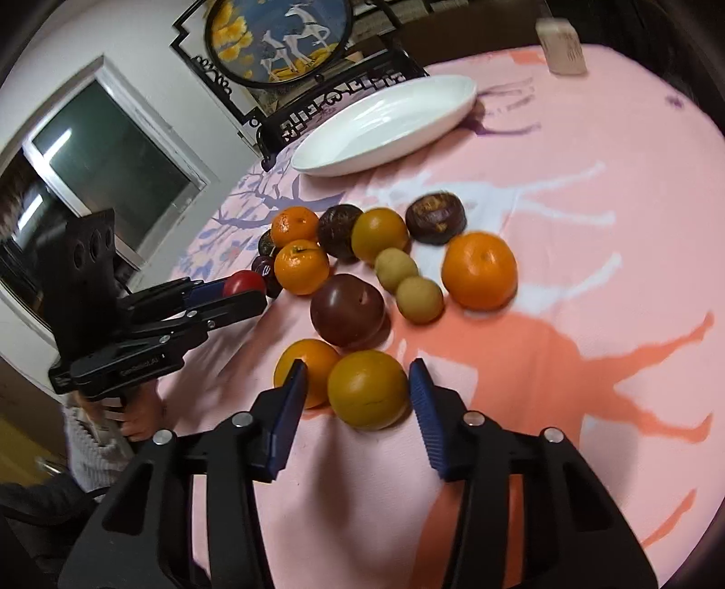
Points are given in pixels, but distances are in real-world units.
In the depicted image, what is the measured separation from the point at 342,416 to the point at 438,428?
4.9 centimetres

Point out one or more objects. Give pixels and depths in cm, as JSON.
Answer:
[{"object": "orange", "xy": [479, 271], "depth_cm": 11.7}, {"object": "yellow tomato", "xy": [368, 388], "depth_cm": 10.7}]

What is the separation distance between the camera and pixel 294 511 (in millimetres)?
113

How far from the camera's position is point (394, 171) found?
0.817ft

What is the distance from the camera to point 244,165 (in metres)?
1.331

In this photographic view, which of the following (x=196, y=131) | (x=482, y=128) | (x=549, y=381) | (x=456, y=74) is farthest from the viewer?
(x=196, y=131)

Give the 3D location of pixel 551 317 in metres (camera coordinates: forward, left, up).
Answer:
(0.109, -0.091, -0.010)

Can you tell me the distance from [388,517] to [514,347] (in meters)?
0.097

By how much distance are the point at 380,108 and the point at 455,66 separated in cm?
24.0

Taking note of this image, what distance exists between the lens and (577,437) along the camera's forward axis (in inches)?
2.92

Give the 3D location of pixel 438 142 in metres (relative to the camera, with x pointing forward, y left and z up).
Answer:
(0.245, -0.081, 0.156)

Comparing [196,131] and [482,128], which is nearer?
[482,128]

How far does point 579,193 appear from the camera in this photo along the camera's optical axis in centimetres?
13.0

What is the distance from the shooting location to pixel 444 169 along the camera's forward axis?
216 mm

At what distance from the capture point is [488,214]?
0.164m

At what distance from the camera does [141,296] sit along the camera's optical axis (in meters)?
0.171

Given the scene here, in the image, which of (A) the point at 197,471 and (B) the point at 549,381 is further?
(B) the point at 549,381

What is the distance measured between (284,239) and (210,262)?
0.234 m
